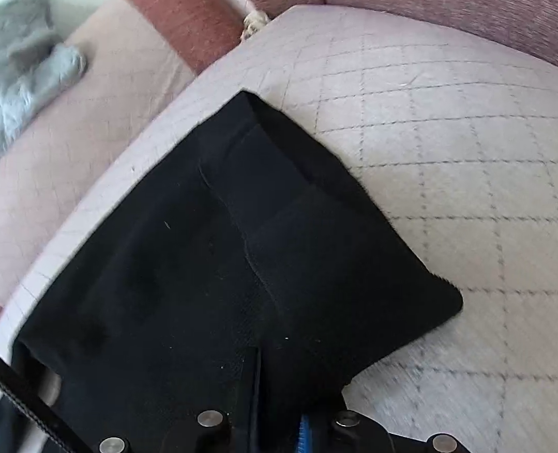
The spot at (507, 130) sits 14 centimetres from the camera.
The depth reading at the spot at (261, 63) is 33 centimetres.
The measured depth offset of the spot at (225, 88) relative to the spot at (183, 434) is 27 centimetres.
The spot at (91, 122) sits 41 centimetres from the camera.
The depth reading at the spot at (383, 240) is 13 centimetres.
